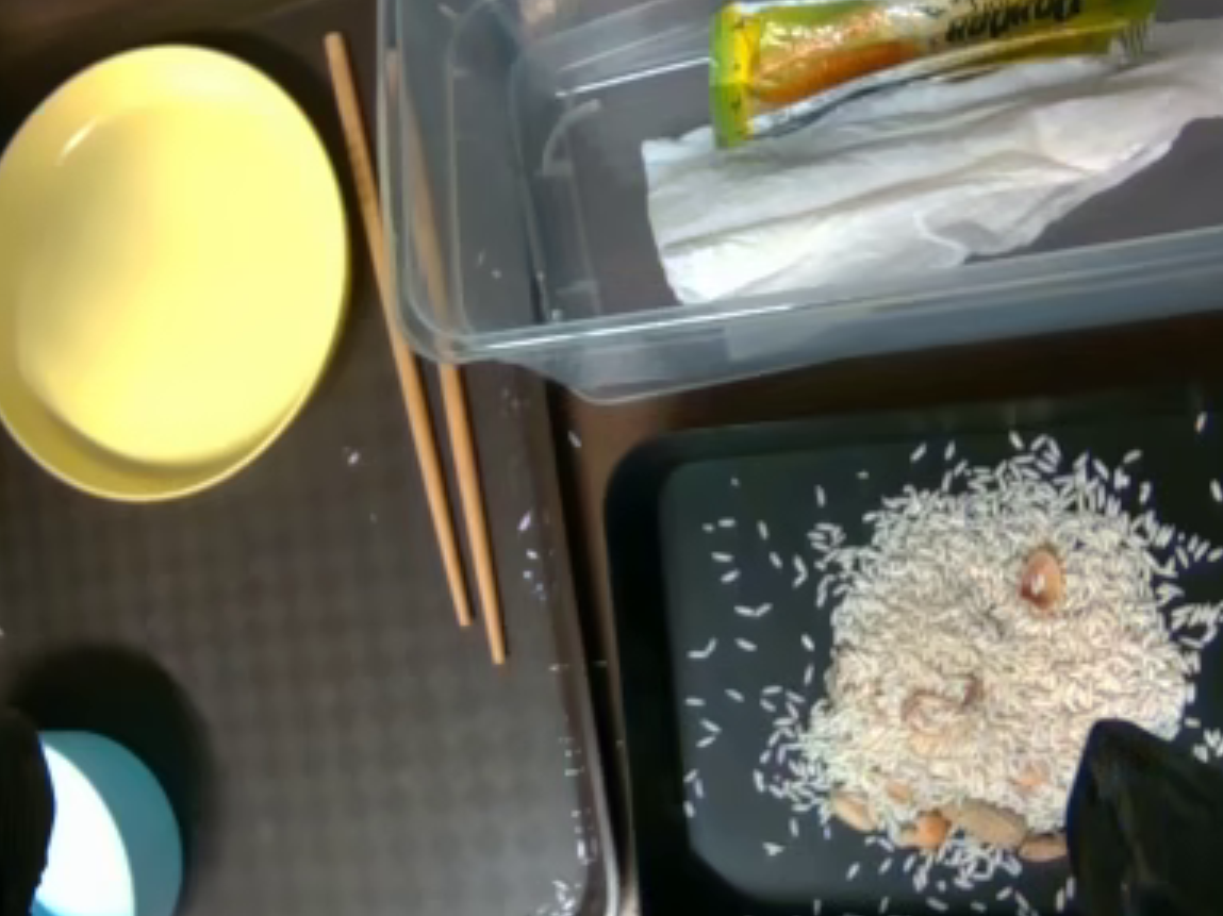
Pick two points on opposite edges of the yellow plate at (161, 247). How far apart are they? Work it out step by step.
True size ~ 18.5 cm
Edge pixels: (158, 49), (158, 499)
Size in the image = 499 - 49 = 450 px
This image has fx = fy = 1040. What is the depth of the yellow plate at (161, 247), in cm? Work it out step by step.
Distance = focal length * true size / size in the image = 1040 * 18.5 / 450 = 42.8 cm
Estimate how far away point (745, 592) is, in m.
0.360
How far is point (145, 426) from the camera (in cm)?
43.9
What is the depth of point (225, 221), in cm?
43.0
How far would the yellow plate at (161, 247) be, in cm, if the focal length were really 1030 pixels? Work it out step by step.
Distance = focal length * true size / size in the image = 1030 * 18.5 / 450 = 42.3 cm
